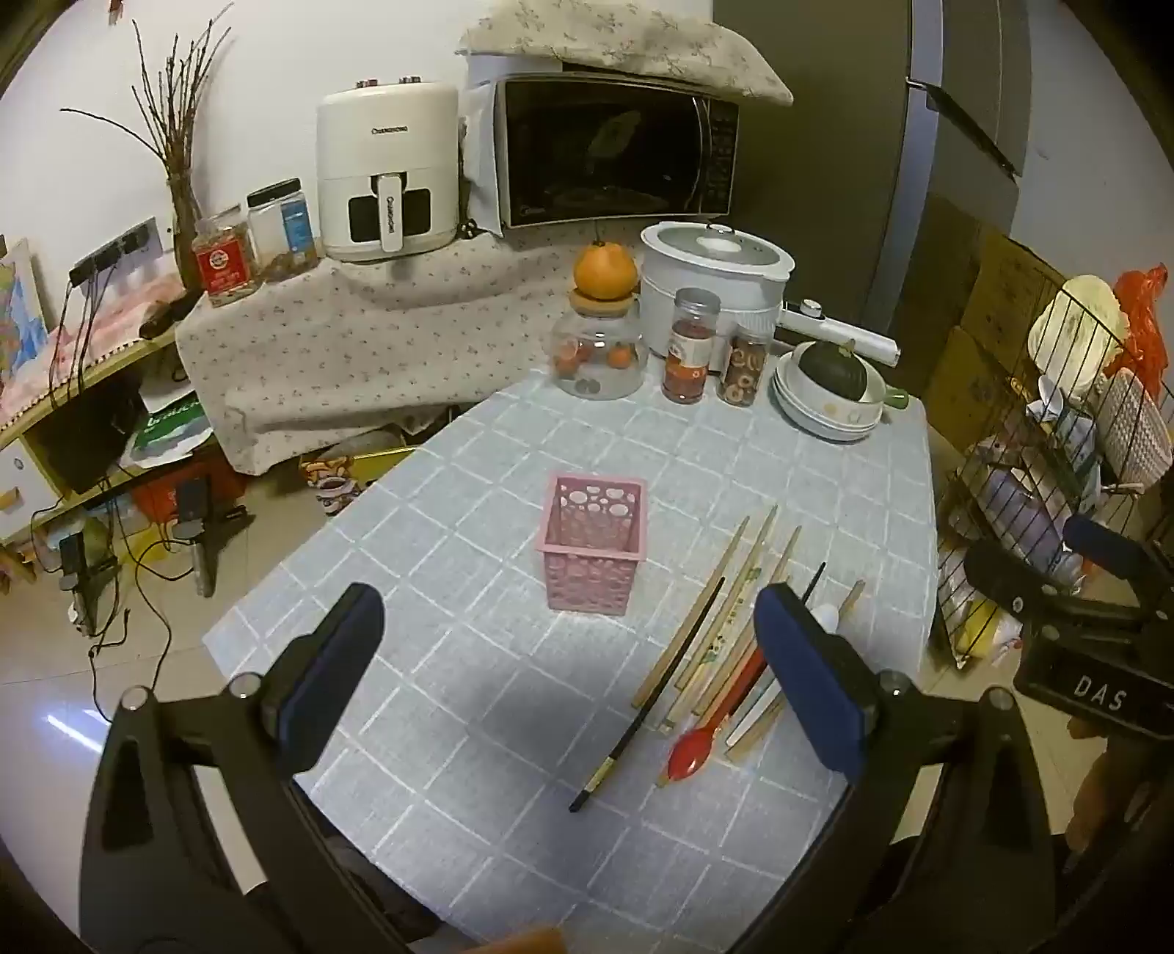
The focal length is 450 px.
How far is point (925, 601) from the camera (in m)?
0.361
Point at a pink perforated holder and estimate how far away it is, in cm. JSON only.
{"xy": [593, 534], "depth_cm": 40.2}
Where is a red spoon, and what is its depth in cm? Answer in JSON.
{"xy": [695, 746], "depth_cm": 27.2}
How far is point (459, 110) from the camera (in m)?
0.591
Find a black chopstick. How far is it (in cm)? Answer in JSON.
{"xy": [629, 733], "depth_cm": 29.8}
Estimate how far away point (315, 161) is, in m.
0.518
